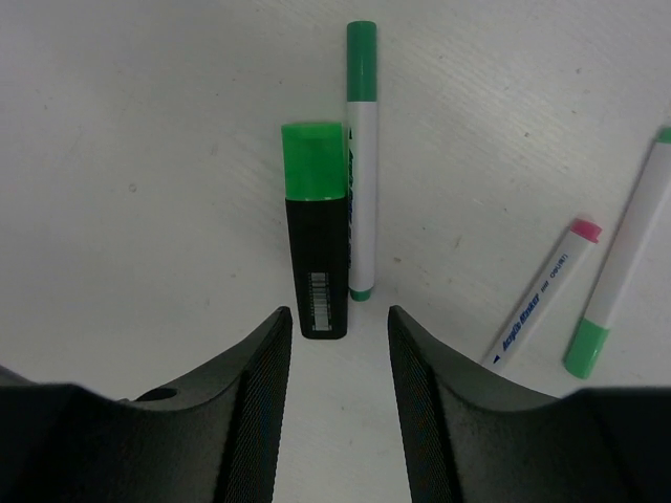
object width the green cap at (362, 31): 1 centimetre
